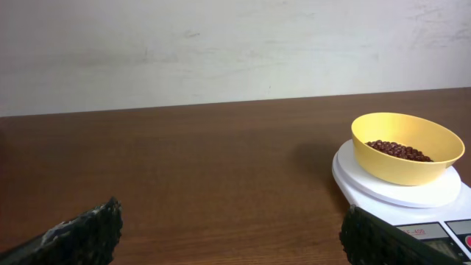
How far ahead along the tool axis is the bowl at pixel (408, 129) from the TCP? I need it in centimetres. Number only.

23.8

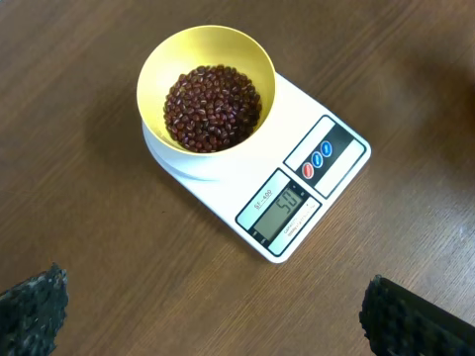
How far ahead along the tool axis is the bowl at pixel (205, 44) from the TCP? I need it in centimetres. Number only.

25.2

